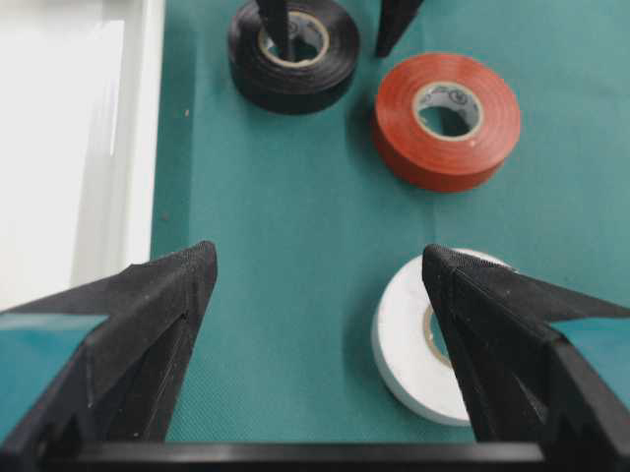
Operator: For this image, determine the depth of the white tape at (409, 344). Answer in a sentence.
Robot: The white tape at (409, 344) has a depth from the camera of 27 cm.
Operator: How far does the point at (488, 177) lie from the point of view of this shot? Answer in a sentence.
Robot: The camera sees the point at (488, 177) at a depth of 32 cm.
Operator: Please report the distance between the lens and the point at (484, 50). Answer in a sentence.
Robot: The distance from the camera to the point at (484, 50) is 36 cm.
Operator: Where along the depth axis is the point at (446, 119), counting from the camera? Answer in a sentence.
Robot: From the viewpoint of this photo, the point at (446, 119) is 34 cm away.
